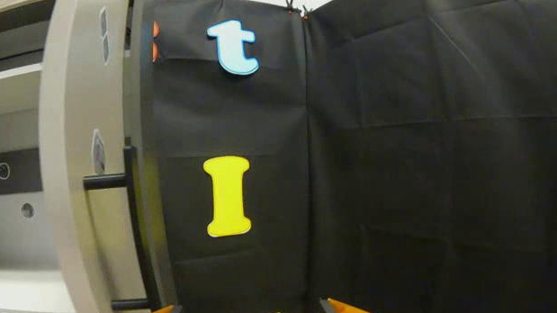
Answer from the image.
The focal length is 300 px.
> the depth at the black cloth wall at column 474, row 146?
66.8 centimeters
> the depth at the spot at pixel column 417, row 227?
81.2 centimeters
> Quick one: depth of the spot at pixel column 103, row 100?
22.7 centimeters
